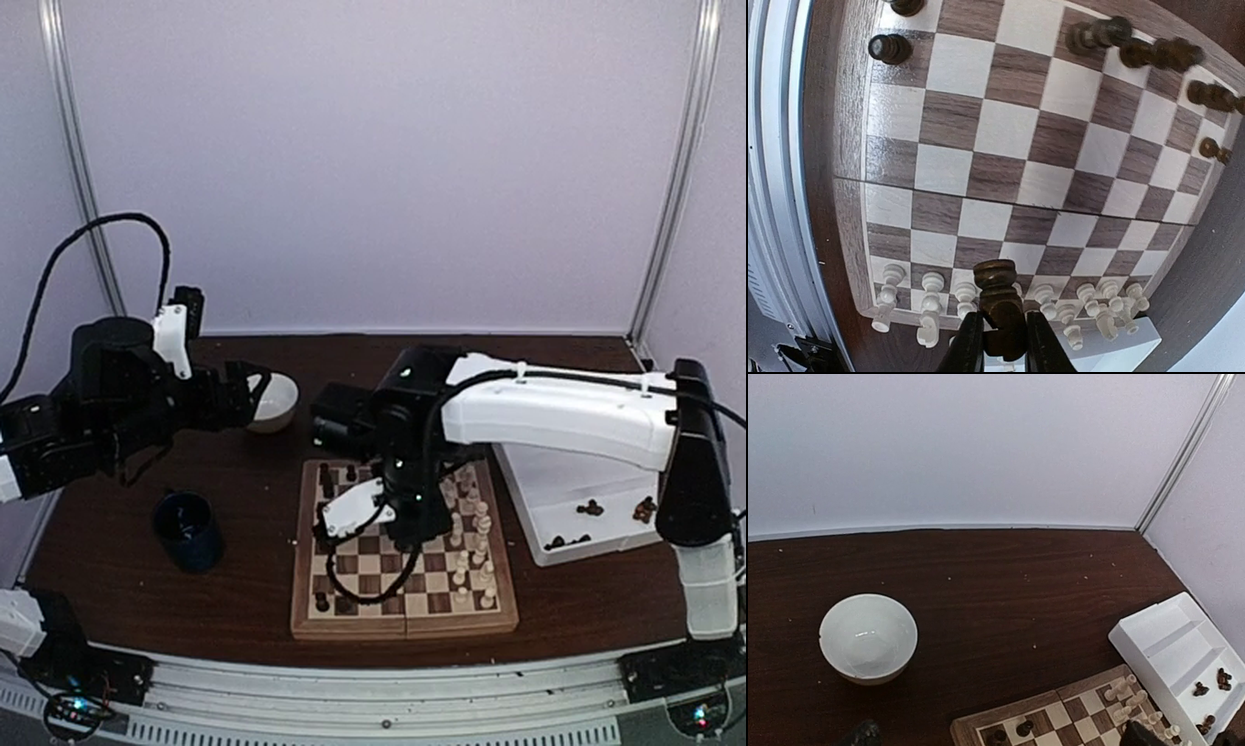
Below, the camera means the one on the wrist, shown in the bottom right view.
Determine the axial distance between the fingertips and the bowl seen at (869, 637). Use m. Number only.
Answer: 0.243
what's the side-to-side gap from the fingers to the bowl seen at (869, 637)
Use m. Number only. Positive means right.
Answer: -0.170
